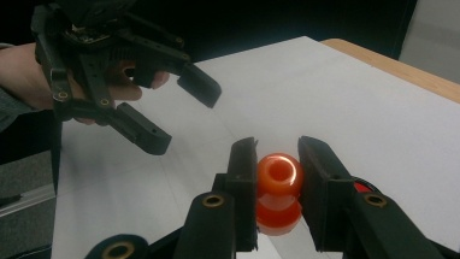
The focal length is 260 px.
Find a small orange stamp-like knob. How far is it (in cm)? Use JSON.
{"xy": [278, 168], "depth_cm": 9.3}
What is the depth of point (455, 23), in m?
1.28
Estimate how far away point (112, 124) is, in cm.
17.5
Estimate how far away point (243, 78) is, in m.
0.45
